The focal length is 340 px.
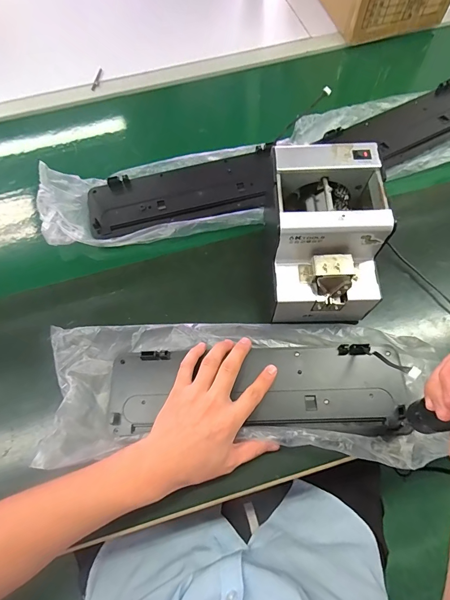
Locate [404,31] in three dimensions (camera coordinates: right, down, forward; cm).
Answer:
(37.5, -56.2, 70.9)

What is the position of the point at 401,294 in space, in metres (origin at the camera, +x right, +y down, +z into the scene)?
(0.254, -0.007, 0.487)

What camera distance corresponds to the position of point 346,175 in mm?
414

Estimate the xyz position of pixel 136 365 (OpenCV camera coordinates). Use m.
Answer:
(-0.115, 0.085, 0.439)

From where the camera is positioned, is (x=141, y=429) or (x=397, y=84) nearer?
(x=141, y=429)

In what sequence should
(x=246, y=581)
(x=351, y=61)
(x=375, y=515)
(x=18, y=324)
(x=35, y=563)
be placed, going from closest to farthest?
1. (x=35, y=563)
2. (x=246, y=581)
3. (x=18, y=324)
4. (x=375, y=515)
5. (x=351, y=61)

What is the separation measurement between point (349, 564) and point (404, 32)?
38.40 inches

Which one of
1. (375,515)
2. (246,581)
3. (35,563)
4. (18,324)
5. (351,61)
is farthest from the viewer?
(351,61)

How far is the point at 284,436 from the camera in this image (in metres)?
0.39

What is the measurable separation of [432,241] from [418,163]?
152 millimetres

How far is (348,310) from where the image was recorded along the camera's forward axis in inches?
17.50

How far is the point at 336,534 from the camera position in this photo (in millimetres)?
479

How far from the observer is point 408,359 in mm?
434

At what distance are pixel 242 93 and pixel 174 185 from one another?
0.73 metres

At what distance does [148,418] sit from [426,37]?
0.96 metres

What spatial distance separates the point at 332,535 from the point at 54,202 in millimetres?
623

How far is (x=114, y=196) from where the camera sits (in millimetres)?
560

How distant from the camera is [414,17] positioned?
2.263 feet

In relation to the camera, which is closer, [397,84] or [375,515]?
[375,515]

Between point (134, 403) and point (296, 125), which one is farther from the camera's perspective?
point (296, 125)

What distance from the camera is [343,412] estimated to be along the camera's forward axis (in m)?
0.41

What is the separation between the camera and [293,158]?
1.323 ft

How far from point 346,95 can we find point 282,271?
632 mm
